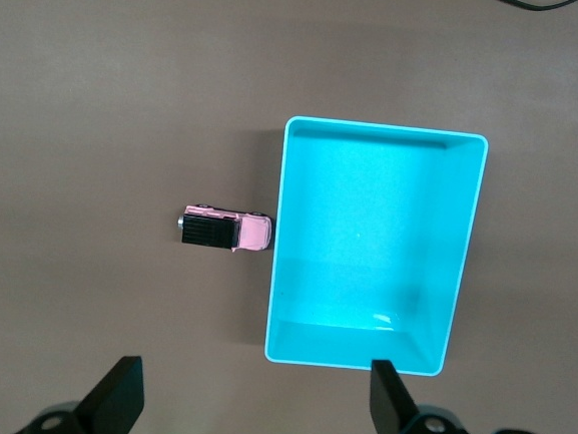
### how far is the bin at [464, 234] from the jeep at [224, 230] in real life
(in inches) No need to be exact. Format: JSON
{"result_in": 12}

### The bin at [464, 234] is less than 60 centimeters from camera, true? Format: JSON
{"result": true}

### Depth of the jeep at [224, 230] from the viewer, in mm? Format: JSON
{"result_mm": 520}

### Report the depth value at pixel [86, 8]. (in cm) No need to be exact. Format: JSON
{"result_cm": 49}

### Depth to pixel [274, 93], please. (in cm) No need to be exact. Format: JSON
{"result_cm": 51}

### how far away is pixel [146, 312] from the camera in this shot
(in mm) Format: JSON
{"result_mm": 575}

